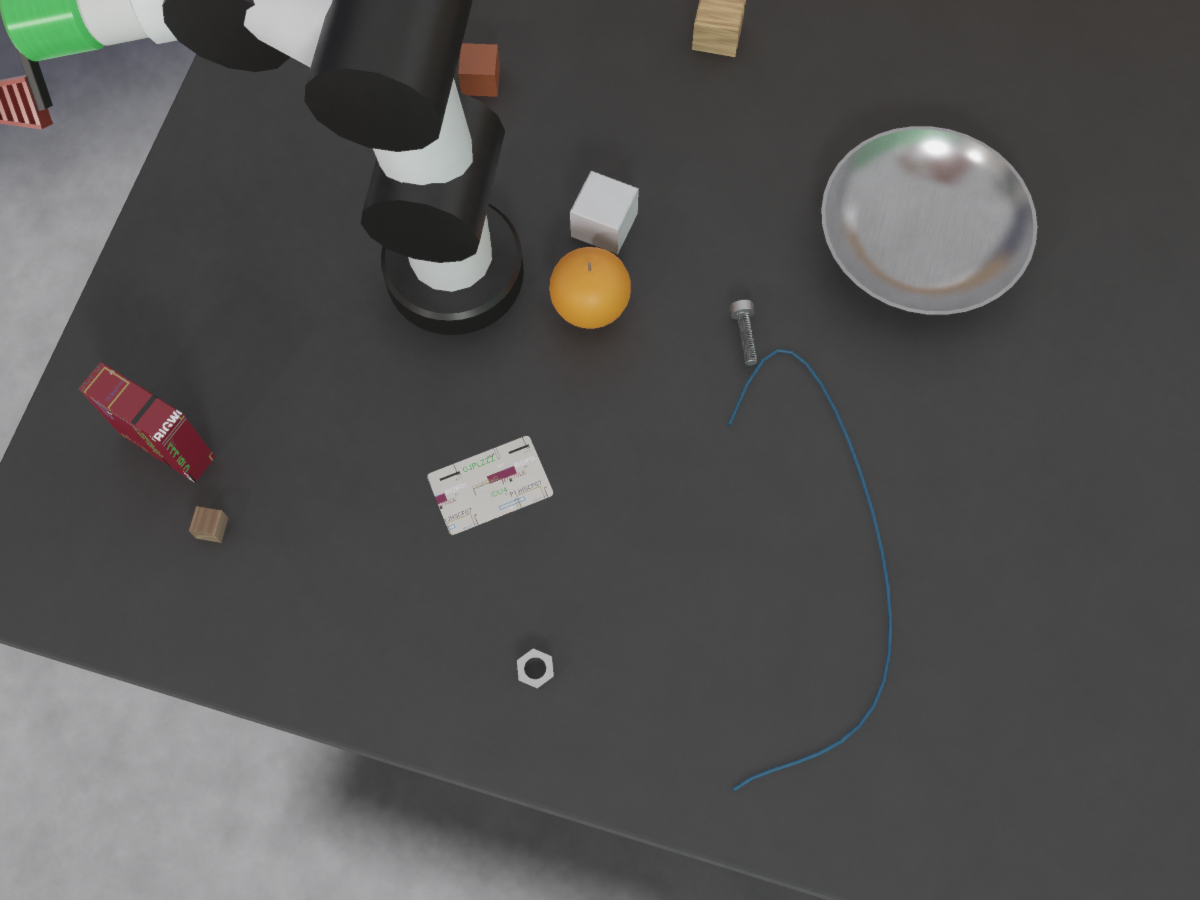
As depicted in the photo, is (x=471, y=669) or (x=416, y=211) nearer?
(x=416, y=211)

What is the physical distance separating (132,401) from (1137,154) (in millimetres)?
844

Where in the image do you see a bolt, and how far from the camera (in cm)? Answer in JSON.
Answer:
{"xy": [743, 318], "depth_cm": 112.5}

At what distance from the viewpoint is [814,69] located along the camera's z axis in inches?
48.21

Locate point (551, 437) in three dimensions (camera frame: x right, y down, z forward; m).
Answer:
(-0.038, -0.010, 1.105)

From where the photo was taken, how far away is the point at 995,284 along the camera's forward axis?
1127mm

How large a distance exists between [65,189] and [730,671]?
1.405 m

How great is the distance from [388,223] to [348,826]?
94.7 centimetres

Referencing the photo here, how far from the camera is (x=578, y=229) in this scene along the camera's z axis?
1149 mm

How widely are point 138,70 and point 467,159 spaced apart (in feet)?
4.283

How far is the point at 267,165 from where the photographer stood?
3.915ft

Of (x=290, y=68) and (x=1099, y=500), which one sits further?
(x=290, y=68)

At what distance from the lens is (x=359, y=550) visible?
3.520ft

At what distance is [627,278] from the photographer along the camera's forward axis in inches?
43.53

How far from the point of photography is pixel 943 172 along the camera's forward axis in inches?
46.29

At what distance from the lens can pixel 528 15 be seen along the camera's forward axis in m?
1.246

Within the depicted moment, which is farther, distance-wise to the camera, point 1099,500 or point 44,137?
point 44,137

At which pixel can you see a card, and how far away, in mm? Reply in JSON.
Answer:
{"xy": [489, 485], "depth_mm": 1090}

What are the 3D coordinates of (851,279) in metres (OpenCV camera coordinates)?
(0.200, -0.136, 1.116)
